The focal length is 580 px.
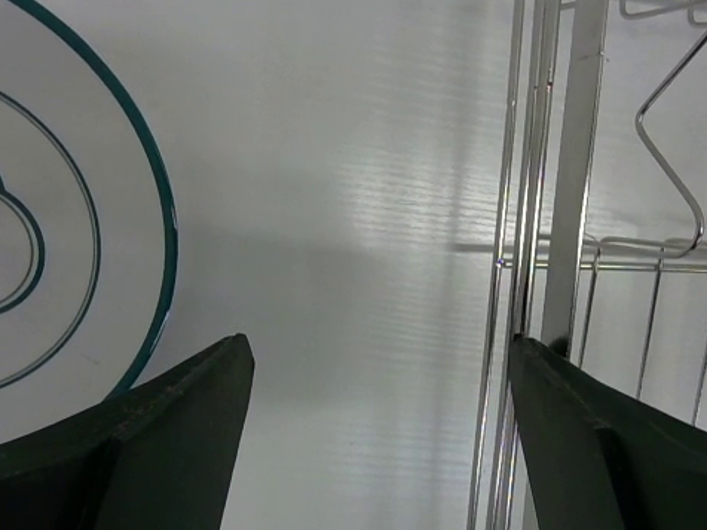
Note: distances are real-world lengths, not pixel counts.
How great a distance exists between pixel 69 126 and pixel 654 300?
9.94 inches

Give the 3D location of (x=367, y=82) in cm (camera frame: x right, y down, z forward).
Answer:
(0.6, -7.1, 22.9)

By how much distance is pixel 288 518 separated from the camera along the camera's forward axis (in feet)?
0.832

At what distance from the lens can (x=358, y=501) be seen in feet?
0.841

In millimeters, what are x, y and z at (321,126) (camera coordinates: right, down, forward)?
(-12, -54, 229)

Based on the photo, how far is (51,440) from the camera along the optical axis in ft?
0.281

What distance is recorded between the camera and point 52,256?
0.222 metres

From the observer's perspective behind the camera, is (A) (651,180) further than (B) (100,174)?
Yes

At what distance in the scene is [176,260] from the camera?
22.9cm

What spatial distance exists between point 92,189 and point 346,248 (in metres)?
0.096

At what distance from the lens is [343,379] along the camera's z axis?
0.247m

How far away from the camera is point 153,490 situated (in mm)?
95

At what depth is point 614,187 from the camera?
0.248 m

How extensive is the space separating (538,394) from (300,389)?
0.463ft

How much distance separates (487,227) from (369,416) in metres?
0.096

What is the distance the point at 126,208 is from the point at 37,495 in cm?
17.0

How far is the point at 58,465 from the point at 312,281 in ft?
0.549

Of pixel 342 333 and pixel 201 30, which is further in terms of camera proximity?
pixel 342 333

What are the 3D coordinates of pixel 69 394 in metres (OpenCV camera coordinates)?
(-0.109, 0.050, 0.231)

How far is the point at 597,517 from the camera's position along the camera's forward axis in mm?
84
